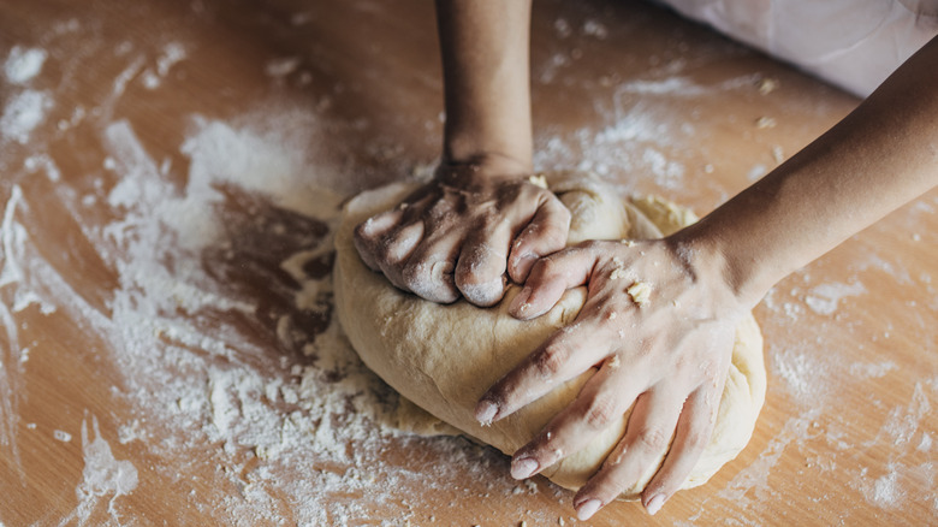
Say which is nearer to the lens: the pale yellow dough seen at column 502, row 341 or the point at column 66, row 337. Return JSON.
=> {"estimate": "pale yellow dough seen at column 502, row 341"}
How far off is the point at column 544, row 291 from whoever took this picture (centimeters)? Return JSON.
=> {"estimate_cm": 57.0}
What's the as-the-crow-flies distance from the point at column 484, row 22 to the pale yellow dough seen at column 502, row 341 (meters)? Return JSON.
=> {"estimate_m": 0.236}
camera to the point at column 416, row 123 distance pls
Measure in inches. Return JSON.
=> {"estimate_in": 32.8}
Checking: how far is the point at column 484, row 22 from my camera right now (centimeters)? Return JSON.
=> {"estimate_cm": 67.6}
